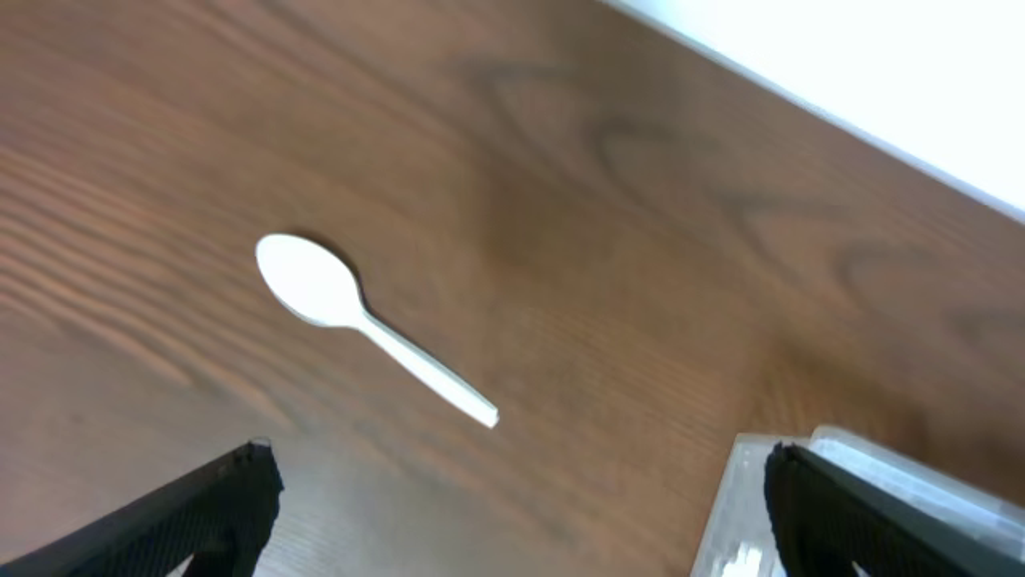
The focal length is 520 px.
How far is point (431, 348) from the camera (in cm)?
32.1
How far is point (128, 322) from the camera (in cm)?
29.5
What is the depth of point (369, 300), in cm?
31.9
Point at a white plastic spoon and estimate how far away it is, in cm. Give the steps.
Position in the image: (311, 281)
Edges: (261, 241), (475, 419)
Size in pixels = sqrt((475 - 261)^2 + (419 - 241)^2) = 278 px
Physical size: about 16.9 cm
Distance = focal length * physical size / size in pixels = 520 * 16.9 / 278 = 31.6 cm
